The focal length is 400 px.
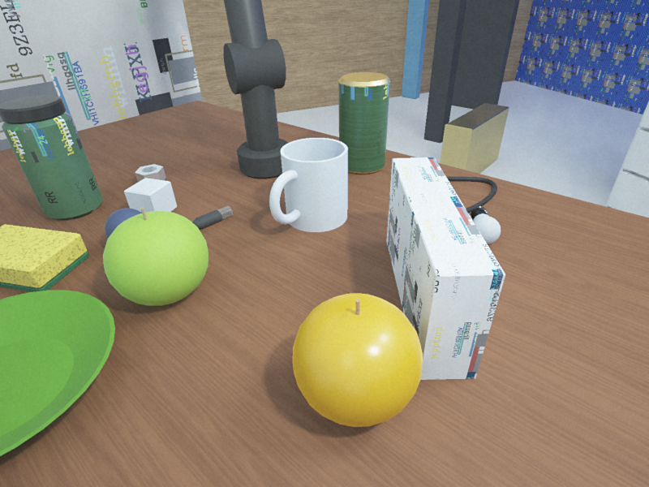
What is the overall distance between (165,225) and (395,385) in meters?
0.211

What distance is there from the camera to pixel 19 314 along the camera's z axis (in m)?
0.315

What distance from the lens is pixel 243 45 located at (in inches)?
18.58

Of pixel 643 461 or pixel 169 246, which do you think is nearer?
pixel 643 461

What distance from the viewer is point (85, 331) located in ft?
0.993

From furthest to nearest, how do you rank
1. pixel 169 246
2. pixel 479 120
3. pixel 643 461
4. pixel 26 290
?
1. pixel 479 120
2. pixel 26 290
3. pixel 169 246
4. pixel 643 461

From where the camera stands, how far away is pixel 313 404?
0.734ft

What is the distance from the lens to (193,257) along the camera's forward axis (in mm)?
317

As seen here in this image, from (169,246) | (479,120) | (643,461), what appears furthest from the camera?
(479,120)

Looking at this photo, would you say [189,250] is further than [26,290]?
No

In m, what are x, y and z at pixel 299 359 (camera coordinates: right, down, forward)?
(-0.014, 0.066, 0.225)

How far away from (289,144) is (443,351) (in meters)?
0.274

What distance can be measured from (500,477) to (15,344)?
0.348m

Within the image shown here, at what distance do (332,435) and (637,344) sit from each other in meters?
0.235

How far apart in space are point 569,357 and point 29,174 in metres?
0.541

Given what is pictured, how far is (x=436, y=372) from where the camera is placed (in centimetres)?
26.7

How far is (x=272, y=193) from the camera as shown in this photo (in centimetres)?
38.3

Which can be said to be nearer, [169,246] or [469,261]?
[469,261]

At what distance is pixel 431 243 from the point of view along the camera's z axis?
0.808 ft

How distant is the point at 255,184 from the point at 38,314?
29.0 cm

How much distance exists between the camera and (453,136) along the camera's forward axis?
1780 mm

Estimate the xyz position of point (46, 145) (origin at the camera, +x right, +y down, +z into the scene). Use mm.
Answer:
(-292, -103, 418)

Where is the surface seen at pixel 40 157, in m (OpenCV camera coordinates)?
(-0.301, -0.091, 0.421)
